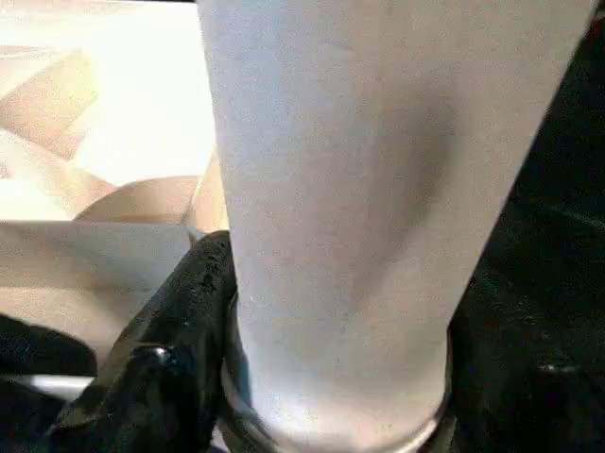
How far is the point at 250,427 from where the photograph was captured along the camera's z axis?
0.257ft

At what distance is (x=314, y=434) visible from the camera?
0.074 meters

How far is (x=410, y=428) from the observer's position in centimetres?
7.6

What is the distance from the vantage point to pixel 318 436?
7.4 centimetres

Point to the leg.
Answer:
(370, 208)
